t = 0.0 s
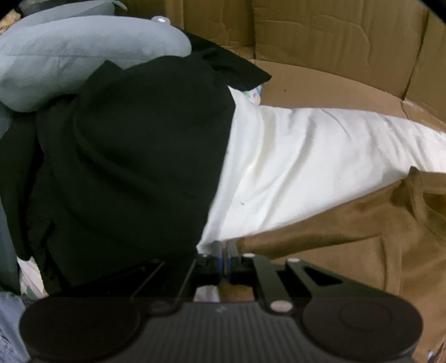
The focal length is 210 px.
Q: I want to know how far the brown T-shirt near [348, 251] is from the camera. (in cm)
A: 13.4
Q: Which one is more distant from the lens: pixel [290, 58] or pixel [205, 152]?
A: pixel [290, 58]
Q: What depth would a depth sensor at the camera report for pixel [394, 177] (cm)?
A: 17.0
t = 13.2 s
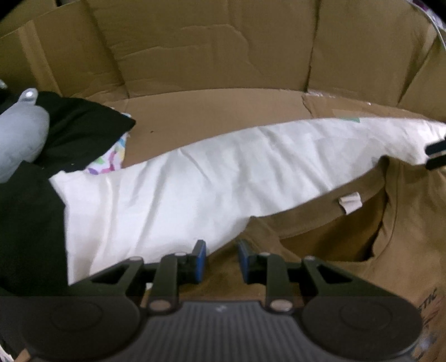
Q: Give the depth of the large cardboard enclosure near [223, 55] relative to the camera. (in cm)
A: 24.2
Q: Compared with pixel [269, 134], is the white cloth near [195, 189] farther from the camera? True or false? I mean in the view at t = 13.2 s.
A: False
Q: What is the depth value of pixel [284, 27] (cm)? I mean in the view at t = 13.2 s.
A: 19.3
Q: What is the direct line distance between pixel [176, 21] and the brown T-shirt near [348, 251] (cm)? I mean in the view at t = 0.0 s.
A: 42.5
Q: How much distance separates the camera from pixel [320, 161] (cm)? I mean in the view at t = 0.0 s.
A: 19.1
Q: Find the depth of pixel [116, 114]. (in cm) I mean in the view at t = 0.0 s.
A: 11.3
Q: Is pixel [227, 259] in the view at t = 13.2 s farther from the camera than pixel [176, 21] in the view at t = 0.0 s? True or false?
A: False
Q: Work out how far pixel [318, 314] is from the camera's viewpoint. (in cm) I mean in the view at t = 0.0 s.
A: 5.1
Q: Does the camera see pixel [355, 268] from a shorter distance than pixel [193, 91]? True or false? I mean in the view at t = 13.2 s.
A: True
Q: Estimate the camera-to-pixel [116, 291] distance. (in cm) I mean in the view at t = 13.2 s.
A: 6.2
